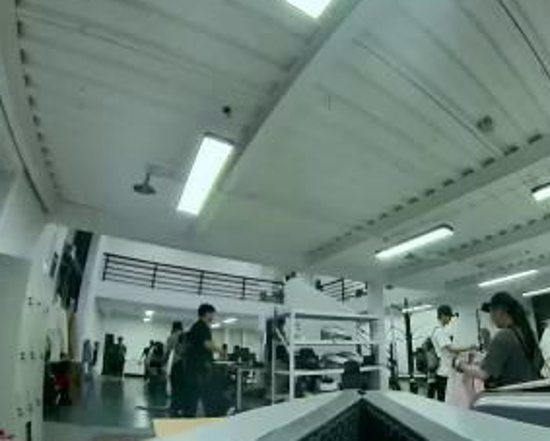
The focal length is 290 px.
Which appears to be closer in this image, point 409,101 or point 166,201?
point 409,101

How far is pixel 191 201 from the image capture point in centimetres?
258.8

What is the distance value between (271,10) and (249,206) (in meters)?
2.21

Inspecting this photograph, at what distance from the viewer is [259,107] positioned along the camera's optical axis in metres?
2.02

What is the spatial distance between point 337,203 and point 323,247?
132.3 centimetres

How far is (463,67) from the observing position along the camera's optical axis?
1.44 m

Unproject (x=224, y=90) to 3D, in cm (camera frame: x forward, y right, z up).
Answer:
(191.5, -35.0, 84.4)

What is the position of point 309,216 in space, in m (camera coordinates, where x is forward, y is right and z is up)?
(3.484, 0.406, 0.049)

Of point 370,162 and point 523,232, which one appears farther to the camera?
point 523,232

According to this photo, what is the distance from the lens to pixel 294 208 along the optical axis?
3.36 meters

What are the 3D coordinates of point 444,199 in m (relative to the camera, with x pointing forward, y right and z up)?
(2.584, 1.648, 0.245)

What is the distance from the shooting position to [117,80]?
1886mm

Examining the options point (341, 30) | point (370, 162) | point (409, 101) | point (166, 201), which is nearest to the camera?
point (341, 30)

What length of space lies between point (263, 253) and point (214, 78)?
9.599ft

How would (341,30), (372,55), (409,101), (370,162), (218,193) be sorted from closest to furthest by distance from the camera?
(341,30)
(372,55)
(409,101)
(370,162)
(218,193)

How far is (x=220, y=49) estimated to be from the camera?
5.388 feet

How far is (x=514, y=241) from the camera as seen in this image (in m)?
3.22

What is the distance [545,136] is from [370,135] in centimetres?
147.3

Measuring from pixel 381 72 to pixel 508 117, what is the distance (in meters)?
1.04

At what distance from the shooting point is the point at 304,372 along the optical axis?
3415 millimetres

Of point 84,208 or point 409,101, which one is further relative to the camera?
point 84,208

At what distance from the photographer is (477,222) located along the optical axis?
3.17 metres

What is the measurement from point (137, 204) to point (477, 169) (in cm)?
366.2
